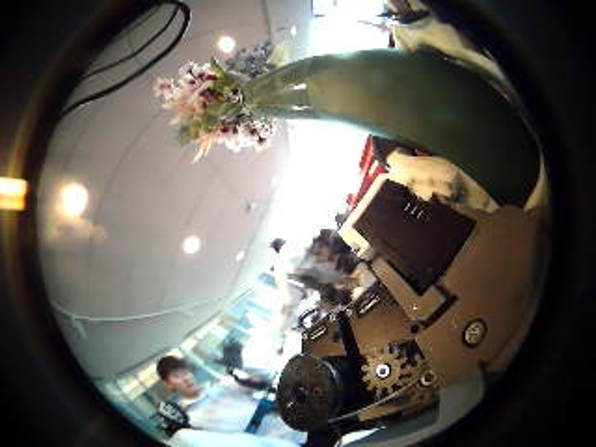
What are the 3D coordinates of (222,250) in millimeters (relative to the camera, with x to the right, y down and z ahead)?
(-1391, 594, 2537)

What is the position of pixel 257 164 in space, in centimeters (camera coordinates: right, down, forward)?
(-81.3, -125.3, 301.2)

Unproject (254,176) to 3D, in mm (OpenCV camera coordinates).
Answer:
(-877, -977, 2976)

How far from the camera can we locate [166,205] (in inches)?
48.04

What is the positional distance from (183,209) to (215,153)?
91.0cm

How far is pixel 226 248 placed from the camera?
2630 mm

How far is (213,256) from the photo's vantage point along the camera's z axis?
7.502ft

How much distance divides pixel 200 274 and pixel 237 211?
4.537 ft

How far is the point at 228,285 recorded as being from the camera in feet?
9.696

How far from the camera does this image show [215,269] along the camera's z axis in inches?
94.98

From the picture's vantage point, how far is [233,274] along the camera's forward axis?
3125mm

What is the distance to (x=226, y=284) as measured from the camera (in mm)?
2882

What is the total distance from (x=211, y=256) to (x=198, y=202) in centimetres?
104.2

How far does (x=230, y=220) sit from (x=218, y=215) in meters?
0.352

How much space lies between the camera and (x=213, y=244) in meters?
2.239

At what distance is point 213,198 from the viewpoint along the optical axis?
199.5cm
